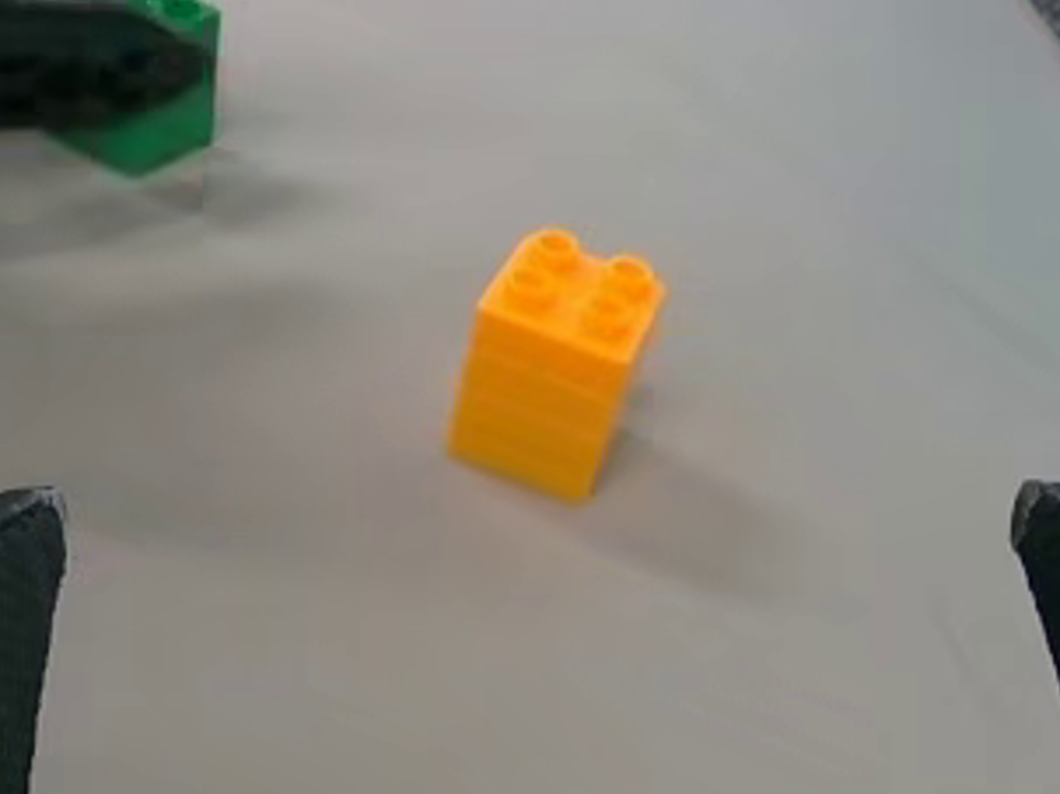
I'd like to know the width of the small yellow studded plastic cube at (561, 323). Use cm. Approximately 2.9 cm.
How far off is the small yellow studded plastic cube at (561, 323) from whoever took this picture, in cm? The camera is 25.2 cm from the small yellow studded plastic cube at (561, 323).
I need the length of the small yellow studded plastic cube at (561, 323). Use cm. 4.5 cm or so.
